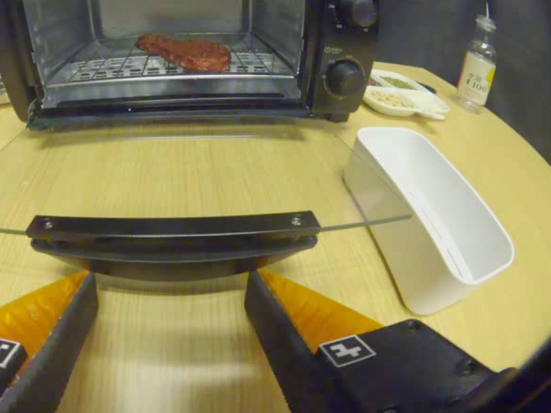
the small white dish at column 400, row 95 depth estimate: 386 mm
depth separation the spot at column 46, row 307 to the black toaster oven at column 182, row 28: 271 mm
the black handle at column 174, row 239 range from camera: 123 mm
